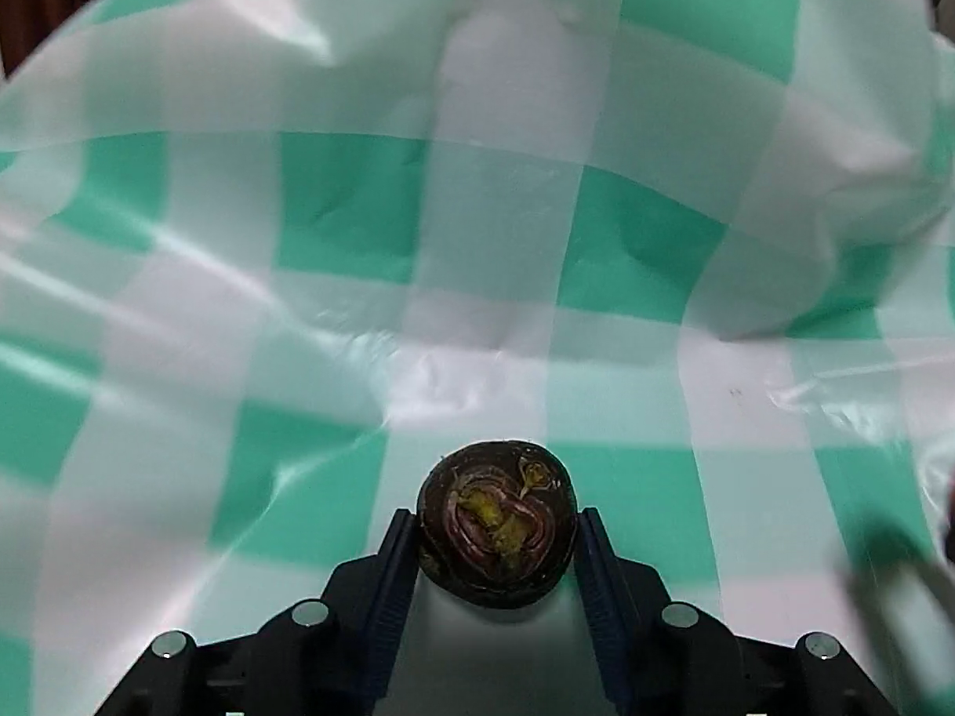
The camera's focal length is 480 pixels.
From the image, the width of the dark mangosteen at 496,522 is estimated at 4 centimeters.
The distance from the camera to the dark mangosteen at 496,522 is 10 centimeters.
